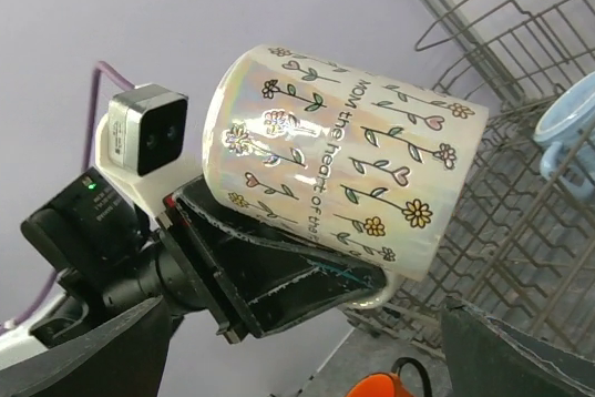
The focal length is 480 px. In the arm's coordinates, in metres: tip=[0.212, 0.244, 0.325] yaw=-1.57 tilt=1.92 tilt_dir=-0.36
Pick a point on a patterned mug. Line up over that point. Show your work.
Patterned mug: at (339, 146)
Going straight down, the gripper lands: below the image
Gap right in the image ≈ 0.036 m
Gap up in the image ≈ 0.072 m
Image right, in the arm's axes = (cos(yaw), sin(yaw)) = (cos(-1.57), sin(-1.57)) = (0.001, -1.000)
Image up, in the arm's axes = (-sin(yaw), cos(yaw)) = (1.000, 0.001)
Move = gap right × image right + gap up × image up = 0.036 × (0.001, -1.000) + 0.072 × (1.000, 0.001) = (0.072, -0.036) m
New position = tip + move = (0.212, 0.244) + (0.072, -0.036) = (0.284, 0.208) m
Distance to move = √(0.072² + (-0.036)²) = 0.080 m
Already lined up (within 0.02 m)? 0.080 ≥ 0.02, so no
